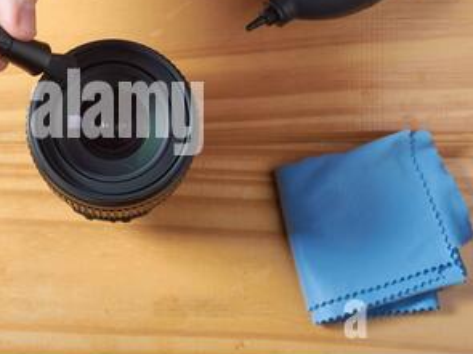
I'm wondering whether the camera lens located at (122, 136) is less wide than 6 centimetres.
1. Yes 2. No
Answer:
2.
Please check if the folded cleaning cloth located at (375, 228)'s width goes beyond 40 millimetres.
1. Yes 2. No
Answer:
1.
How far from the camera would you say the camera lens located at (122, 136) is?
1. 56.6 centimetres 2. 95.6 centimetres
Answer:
1.
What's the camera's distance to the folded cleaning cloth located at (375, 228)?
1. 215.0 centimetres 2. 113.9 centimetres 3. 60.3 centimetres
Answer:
3.
